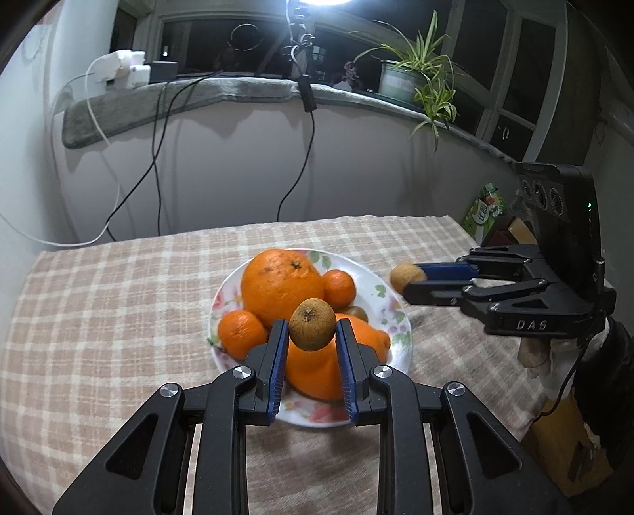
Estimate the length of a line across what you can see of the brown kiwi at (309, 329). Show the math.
True size ≈ 2.7 cm
Opposite edges: (299, 348), (325, 302)
Apparent size = √((325 − 299)² + (348 − 302)²) = 53 px
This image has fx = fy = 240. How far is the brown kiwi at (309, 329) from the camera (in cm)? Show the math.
Distance = focal length × true size ÷ apparent size = 240 × 2.7 ÷ 53 = 12.2 cm
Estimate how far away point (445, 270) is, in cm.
18.1
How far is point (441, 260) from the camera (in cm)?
36.2
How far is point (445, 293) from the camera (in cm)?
14.9
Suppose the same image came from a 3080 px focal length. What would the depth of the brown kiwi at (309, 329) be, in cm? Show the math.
Distance = focal length × true size ÷ apparent size = 3080 × 2.7 ÷ 53 = 156.9 cm
